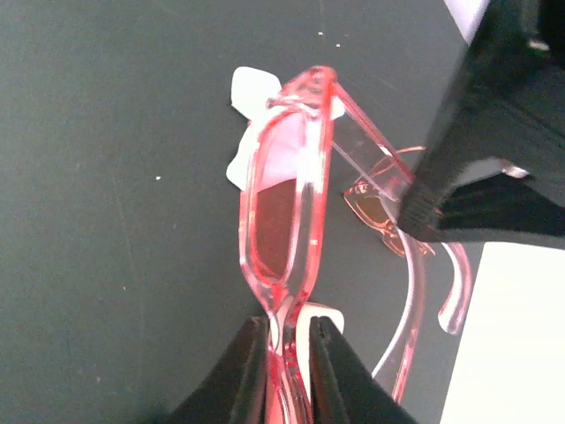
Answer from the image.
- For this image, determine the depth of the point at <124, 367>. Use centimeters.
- Around 23.4 cm
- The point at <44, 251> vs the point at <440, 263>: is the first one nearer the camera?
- Yes
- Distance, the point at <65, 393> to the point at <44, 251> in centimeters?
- Around 9.1 cm
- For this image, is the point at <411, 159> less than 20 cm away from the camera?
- No
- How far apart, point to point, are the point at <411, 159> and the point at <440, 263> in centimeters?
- Around 17.0 cm
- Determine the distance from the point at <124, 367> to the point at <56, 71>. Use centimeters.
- Around 19.3 cm
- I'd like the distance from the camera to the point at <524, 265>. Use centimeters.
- Around 55.9 cm
